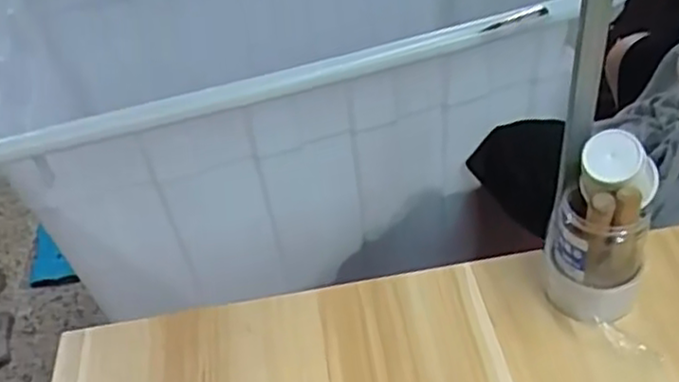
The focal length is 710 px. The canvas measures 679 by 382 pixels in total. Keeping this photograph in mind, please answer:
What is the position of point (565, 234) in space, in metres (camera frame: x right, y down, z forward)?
(0.199, 0.038, 0.628)

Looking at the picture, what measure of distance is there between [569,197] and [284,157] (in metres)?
0.488

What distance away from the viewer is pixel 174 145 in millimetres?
937

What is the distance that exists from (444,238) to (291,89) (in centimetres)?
47.3

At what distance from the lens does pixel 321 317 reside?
2.209 ft

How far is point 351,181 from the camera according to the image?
44.14 inches

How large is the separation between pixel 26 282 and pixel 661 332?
4.813ft

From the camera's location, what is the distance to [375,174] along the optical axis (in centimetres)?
113.1

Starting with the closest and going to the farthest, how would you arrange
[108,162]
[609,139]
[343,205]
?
[609,139]
[108,162]
[343,205]

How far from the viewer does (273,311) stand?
680mm

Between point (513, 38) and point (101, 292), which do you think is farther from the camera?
point (101, 292)

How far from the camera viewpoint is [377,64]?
93.6 cm

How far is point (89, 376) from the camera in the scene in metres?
0.643

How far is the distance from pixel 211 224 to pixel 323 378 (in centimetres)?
51.4

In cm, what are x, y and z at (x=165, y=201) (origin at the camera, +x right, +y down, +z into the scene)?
(-25.2, 1.5, 103.2)

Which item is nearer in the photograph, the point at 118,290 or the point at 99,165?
the point at 99,165

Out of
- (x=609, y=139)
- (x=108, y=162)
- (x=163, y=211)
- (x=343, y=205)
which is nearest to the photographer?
(x=609, y=139)

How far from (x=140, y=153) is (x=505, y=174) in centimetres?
59.7

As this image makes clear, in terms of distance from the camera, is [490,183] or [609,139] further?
[490,183]

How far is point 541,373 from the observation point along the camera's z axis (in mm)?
622

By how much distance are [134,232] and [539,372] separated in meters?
0.656

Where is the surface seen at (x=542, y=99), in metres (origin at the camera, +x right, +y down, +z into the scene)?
(0.322, -0.146, 1.128)

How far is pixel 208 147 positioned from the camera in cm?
96.2
